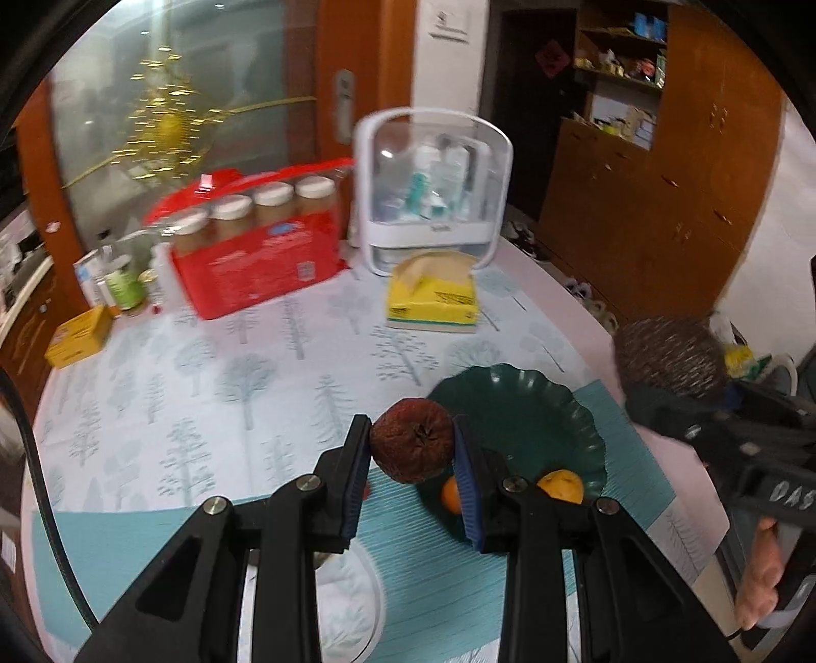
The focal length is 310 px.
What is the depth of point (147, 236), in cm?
39.9
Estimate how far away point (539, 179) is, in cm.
214.8
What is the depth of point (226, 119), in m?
0.407
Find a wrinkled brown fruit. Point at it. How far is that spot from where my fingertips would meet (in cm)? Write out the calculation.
Where the fingertips would meet: pixel (406, 426), depth ~ 13.1 cm
Wrinkled brown fruit: pixel (412, 447), depth ~ 9.9 cm
Ahead = object depth - fingertip depth = 9.9 - 13.1 = -3.2 cm
Right of the fingertips ~ 0.2 cm
Down from the fingertips ~ -0.1 cm
Distance = sqrt(ahead**2 + right**2 + down**2) = sqrt((-3.2)**2 + 0.2**2 + (-0.1)**2) = 3.2 cm
